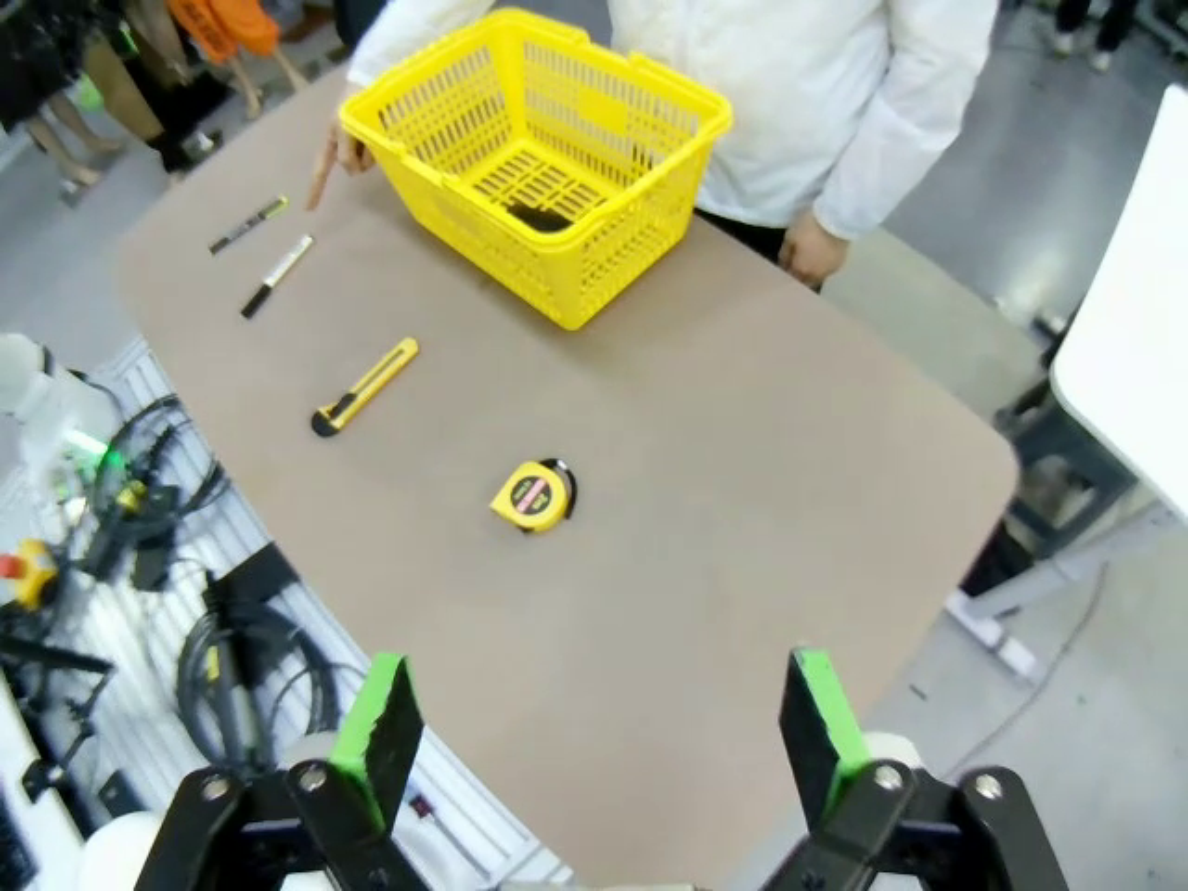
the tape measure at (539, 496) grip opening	0.064 meters.
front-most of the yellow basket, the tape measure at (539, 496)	The tape measure.
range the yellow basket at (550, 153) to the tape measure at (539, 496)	0.469 meters.
